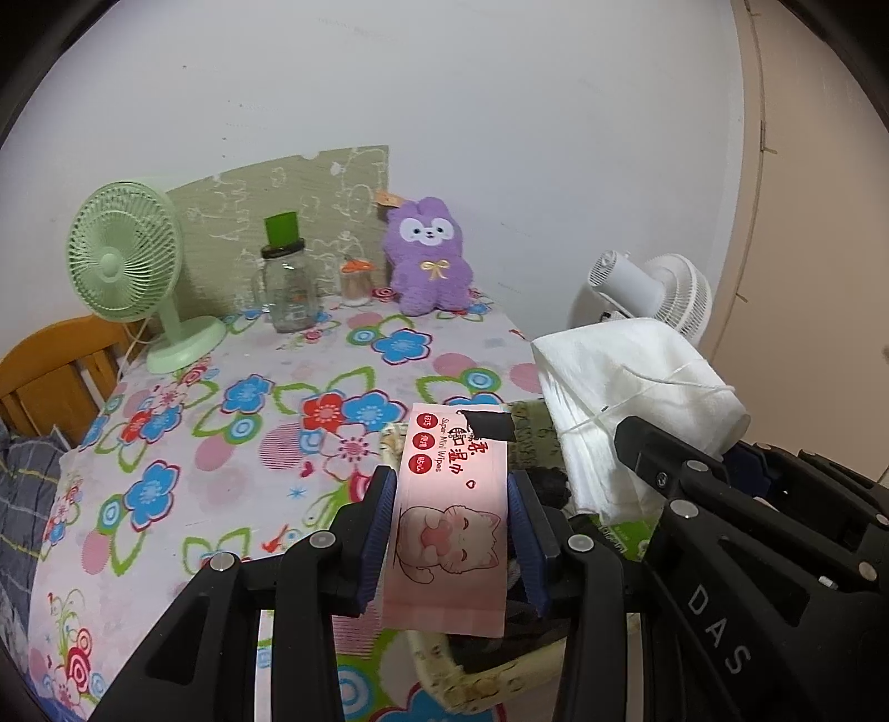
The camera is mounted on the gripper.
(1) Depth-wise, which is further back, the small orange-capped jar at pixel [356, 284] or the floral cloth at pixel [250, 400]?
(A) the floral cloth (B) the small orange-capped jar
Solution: (B) the small orange-capped jar
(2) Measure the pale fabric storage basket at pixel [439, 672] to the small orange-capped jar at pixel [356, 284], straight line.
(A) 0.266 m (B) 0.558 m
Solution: (B) 0.558 m
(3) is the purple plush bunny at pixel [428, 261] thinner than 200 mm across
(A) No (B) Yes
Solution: (B) Yes
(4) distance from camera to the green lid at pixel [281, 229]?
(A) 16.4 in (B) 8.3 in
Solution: (A) 16.4 in
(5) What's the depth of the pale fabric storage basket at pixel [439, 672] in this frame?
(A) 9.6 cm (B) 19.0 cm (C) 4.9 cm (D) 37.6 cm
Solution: (A) 9.6 cm
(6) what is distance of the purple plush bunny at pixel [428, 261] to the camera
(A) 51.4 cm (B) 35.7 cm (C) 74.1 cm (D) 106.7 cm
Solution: (A) 51.4 cm
